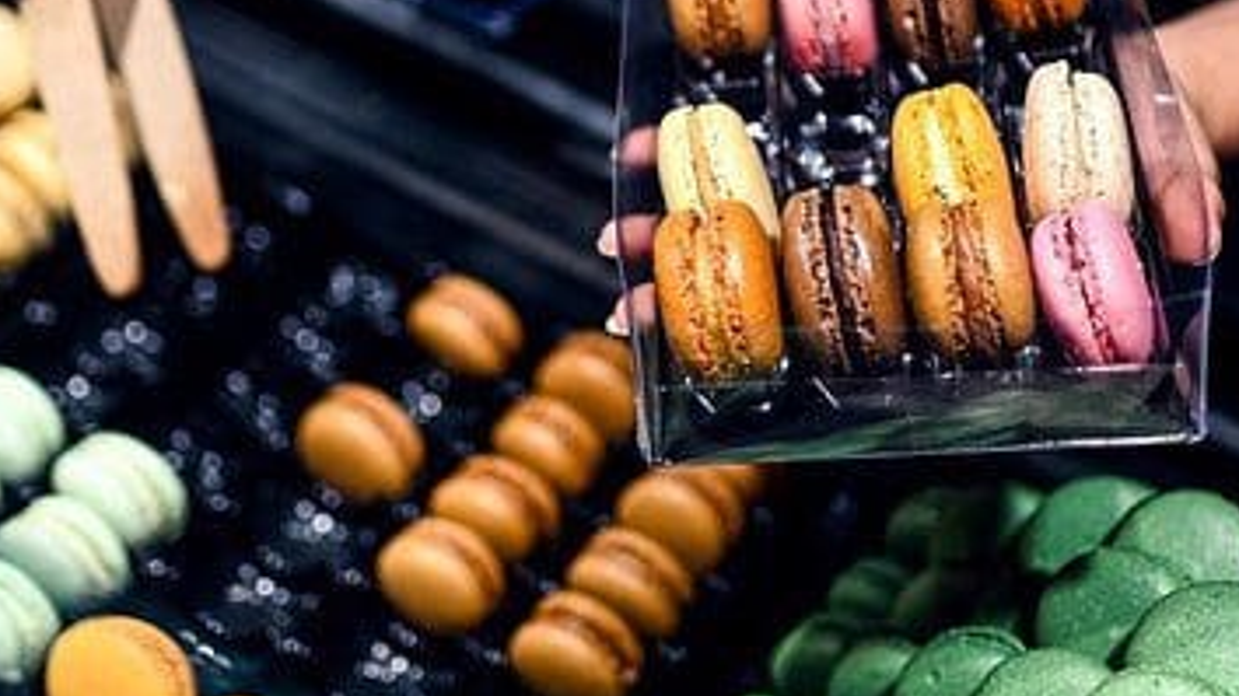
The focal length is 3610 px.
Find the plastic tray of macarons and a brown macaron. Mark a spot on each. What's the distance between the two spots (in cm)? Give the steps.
Plastic tray of macarons: at (908, 166), depth ~ 87.3 cm
Brown macaron: at (841, 281), depth ~ 84.2 cm
Difference across the image ~ 3.2 cm
Depth difference = 87.3 - 84.2 = 3.1 cm
Total distance = sqrt(difference across the image**2 + depth difference**2) = sqrt(3.2**2 + 3.1**2) = 4.5 cm
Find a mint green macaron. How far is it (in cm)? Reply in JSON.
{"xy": [1230, 652], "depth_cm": 80.8}
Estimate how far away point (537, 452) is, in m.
1.001
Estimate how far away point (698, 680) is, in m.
0.934
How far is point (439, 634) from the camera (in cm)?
96.1
